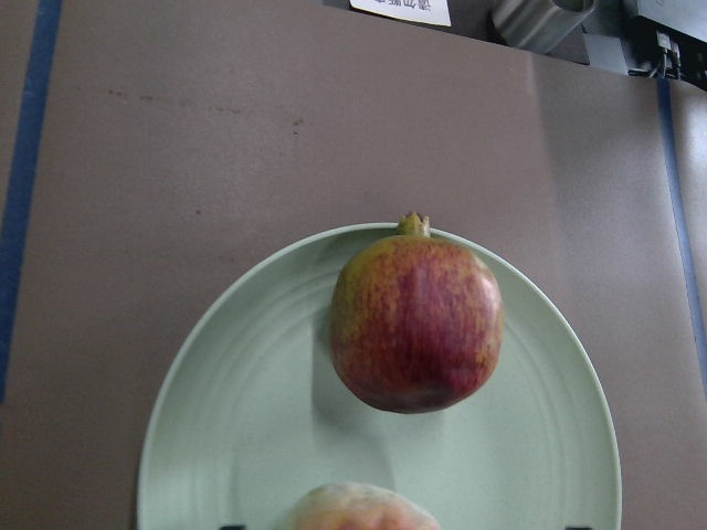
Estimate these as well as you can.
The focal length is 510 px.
(1) Find the depth of pixel (547, 107). A rough figure will do.
Solution: 35 cm
(2) Can you tell how far pixel (304, 45) is from the camera? A rough figure will do.
Solution: 29 cm
(3) Say the depth of pixel (605, 128). A rough figure will do.
Solution: 36 cm
(4) Who's closer to the camera, pixel (170, 158) or pixel (378, 61)?
Solution: Pixel (170, 158)
(5) Using depth, how far is pixel (378, 61) from pixel (310, 24)? A rough figure will do.
Solution: 4 cm
(6) How much distance lies between pixel (547, 107) and pixel (605, 128), point to point? A rough figure will do.
Solution: 5 cm
(7) How far off is pixel (548, 320) from whoever took this picture? A rough figure will do.
Solution: 27 cm
